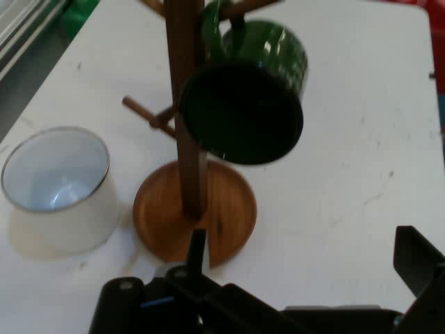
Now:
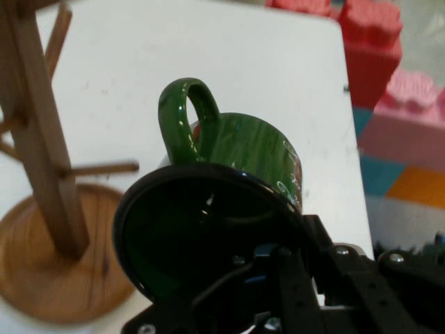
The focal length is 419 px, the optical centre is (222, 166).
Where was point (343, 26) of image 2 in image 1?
[430, 13]
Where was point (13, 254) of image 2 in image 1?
[150, 213]
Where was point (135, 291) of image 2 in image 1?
[243, 248]
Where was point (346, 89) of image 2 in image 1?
[432, 76]
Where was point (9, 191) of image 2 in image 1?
[140, 165]
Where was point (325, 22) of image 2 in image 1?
[412, 11]
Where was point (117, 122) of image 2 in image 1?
hidden
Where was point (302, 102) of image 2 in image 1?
[388, 89]
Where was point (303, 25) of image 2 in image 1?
[389, 15]
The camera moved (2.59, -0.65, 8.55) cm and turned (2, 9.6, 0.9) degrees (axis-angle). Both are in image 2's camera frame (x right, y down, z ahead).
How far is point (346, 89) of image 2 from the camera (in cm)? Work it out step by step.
Match in image 1: (432, 76)
Lens distortion: small
Without the rotation = (432, 76) rotated by (-2, -9.6, -0.9) degrees = (348, 94)
Shift in y = 94 - 89 = 5 px, too small to triangulate
Depth by eye ~ 65.0 cm
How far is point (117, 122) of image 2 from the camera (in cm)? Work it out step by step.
Match in image 1: hidden, so can't triangulate
Depth by eye ~ 55.0 cm
